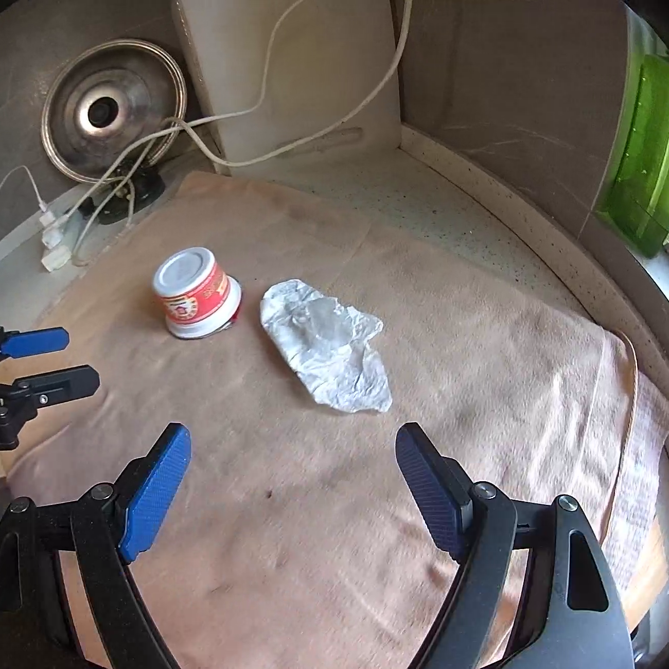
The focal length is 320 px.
The red-and-white cup appears at a camera distance of 22.7 cm.
The breadth of the red-and-white cup is about 5.8 cm.
From the lens, the beige cloth at pixel (295, 551) is about 14.8 cm away.
